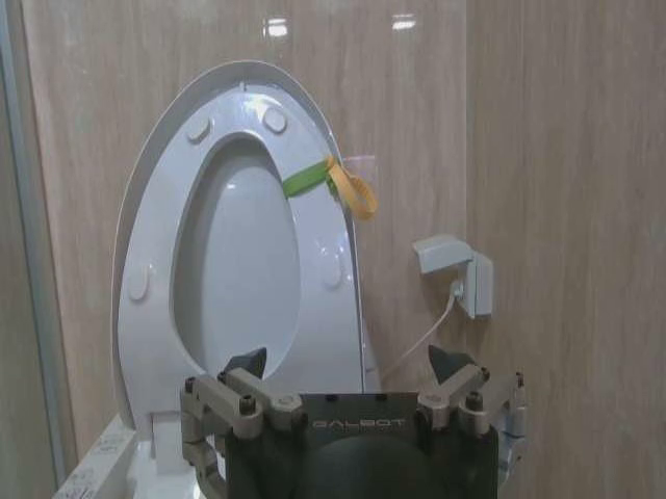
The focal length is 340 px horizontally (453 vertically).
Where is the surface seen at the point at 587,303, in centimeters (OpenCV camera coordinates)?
(36.2, 5.0, 48.1)

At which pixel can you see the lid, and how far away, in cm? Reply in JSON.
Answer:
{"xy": [157, 209], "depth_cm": 52.7}

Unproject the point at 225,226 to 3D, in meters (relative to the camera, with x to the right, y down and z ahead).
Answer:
(-0.185, -0.038, 0.557)

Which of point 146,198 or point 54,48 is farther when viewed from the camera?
point 54,48

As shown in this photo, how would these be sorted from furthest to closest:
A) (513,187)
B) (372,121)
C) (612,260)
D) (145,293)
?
(372,121) > (513,187) > (145,293) > (612,260)

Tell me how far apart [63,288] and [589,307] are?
3.617 feet

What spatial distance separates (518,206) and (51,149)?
1.081 m

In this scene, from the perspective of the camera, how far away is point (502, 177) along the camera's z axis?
723mm

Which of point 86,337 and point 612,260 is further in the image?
point 86,337

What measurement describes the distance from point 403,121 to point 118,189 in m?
0.708

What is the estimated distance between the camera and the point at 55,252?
82.9cm

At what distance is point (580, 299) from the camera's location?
1.634ft

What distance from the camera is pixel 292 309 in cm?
54.1

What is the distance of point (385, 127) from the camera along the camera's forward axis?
2.628ft

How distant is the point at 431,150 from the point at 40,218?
3.165ft

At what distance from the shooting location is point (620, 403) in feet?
1.410

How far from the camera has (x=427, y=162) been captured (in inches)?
31.50

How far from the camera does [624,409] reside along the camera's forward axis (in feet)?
1.393
